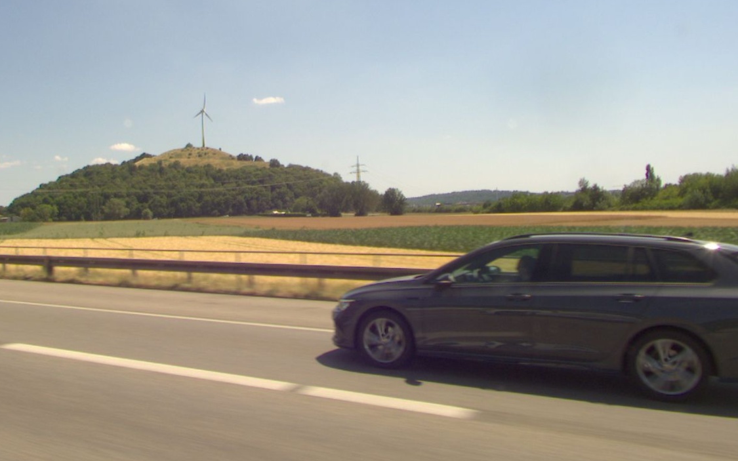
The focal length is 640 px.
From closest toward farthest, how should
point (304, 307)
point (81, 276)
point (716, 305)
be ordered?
point (716, 305) → point (304, 307) → point (81, 276)

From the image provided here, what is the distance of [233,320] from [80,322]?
8.36ft

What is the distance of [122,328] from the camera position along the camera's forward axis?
959 centimetres

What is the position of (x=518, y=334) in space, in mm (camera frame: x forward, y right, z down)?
(6642, 1432, 975)

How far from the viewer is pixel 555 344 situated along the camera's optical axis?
6482 millimetres

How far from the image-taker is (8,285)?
16490 mm

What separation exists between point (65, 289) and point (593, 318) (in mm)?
13609

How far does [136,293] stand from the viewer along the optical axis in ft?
49.8

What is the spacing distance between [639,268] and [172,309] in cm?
852

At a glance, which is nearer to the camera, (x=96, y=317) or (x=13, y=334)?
(x=13, y=334)

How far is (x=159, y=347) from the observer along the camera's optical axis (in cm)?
817

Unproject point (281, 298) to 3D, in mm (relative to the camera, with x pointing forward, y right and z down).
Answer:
(14725, -2053, 1517)

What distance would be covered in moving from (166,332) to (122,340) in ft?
2.80

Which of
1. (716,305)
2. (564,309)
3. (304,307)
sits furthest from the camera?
(304,307)

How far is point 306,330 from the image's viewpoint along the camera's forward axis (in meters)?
9.77

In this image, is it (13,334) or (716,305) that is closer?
(716,305)

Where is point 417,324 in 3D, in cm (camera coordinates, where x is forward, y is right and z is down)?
(704, 49, 97)

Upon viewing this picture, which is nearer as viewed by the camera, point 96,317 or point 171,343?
point 171,343

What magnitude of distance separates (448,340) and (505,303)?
0.72 meters

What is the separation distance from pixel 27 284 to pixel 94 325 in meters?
8.67

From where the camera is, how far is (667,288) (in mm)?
6240

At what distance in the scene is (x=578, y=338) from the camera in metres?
6.39

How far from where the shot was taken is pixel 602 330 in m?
6.32
